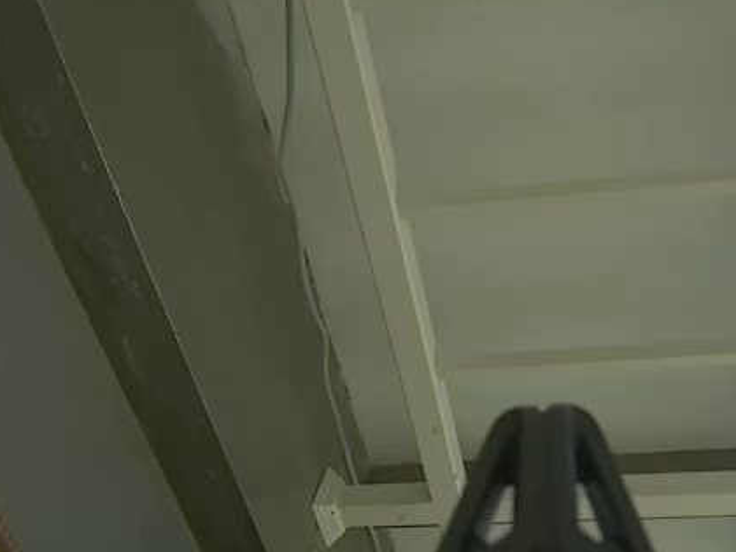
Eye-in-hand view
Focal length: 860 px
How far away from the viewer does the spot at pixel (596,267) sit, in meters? 1.072
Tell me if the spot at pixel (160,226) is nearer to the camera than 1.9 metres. Yes
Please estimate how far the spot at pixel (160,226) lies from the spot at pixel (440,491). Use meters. 0.437
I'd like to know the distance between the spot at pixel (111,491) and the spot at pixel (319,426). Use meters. 0.336
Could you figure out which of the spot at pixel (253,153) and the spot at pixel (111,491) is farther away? spot at pixel (253,153)
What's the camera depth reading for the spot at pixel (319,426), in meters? 1.088
